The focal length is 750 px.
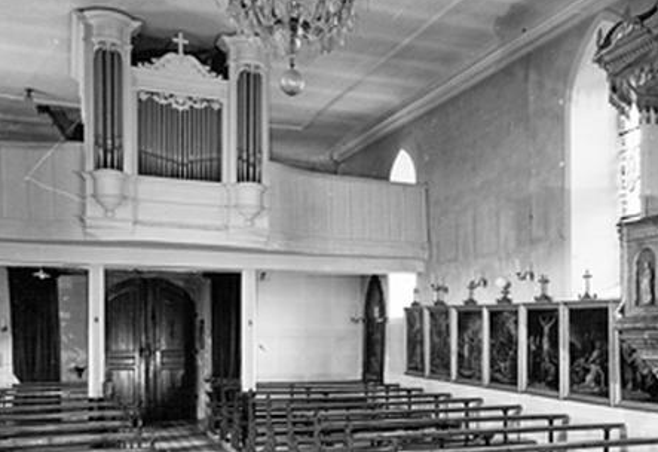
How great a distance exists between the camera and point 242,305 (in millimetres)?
13768

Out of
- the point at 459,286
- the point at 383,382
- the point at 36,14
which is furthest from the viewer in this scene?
the point at 383,382

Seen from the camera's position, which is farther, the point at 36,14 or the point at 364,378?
the point at 364,378

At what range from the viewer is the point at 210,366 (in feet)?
54.4

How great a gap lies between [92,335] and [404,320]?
18.9 ft

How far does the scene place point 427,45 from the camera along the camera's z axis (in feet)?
38.2

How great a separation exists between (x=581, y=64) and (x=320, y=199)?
5.15m

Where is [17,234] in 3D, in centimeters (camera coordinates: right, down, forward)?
(-452, 13, 1128)

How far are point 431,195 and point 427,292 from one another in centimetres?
182

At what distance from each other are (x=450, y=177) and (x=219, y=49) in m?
4.51

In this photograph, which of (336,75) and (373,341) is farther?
(373,341)

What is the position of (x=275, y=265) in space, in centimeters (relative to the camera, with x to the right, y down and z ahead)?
(-91, 68, 1307)

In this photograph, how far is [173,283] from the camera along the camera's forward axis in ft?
55.9

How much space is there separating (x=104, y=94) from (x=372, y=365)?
8.90 m

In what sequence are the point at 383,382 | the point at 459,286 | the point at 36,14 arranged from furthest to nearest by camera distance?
the point at 383,382, the point at 459,286, the point at 36,14

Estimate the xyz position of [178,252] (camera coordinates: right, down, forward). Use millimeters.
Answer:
(-2383, 422, 12220)

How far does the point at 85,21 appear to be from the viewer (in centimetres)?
1085

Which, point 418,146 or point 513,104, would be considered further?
point 418,146

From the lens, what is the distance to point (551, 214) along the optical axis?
10367 millimetres

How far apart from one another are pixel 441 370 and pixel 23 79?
9.12 meters

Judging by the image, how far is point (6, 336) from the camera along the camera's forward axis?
1559 centimetres

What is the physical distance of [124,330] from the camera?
16644 mm

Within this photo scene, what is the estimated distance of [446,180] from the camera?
13489 mm
